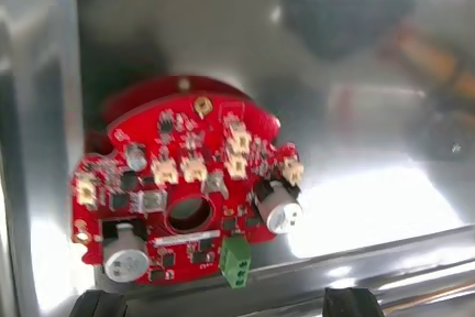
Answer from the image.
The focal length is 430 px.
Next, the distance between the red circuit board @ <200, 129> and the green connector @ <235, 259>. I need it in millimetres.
~60 millimetres.
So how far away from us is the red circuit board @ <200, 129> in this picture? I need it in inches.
~6.3 inches.
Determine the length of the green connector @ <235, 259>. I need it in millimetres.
~21 millimetres.
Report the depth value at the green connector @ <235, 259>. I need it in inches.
~7.0 inches.
